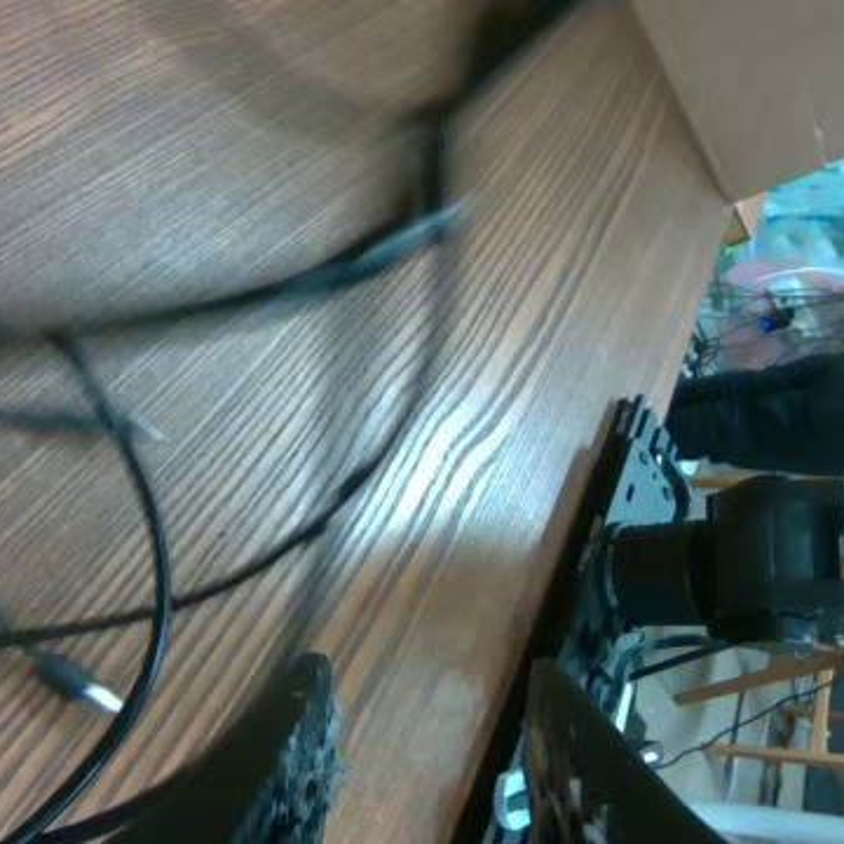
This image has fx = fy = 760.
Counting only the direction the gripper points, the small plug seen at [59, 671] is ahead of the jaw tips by 12.5 cm.
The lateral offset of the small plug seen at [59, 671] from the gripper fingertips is 13.0 cm left.
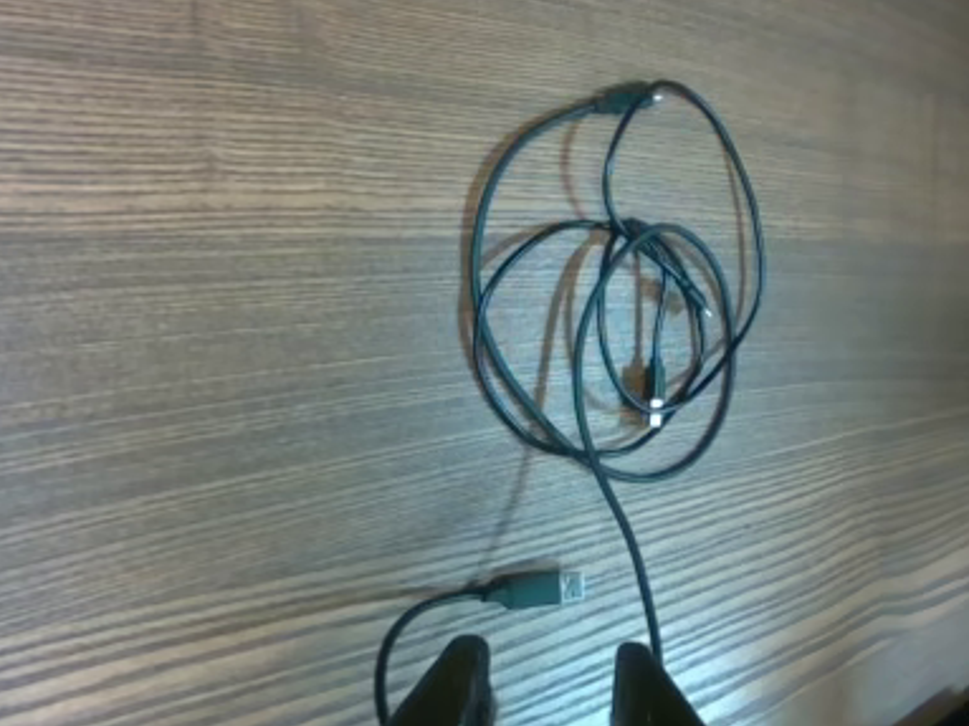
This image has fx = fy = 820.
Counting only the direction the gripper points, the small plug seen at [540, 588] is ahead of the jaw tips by 20.6 cm.
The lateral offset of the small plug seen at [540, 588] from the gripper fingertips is 0.9 cm left.
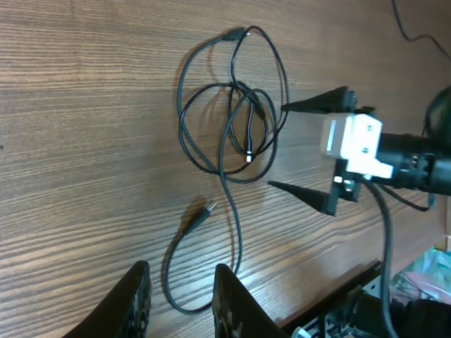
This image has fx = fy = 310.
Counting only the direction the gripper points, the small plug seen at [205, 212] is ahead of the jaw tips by 22.1 cm.
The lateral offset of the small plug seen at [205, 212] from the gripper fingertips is 2.2 cm right.
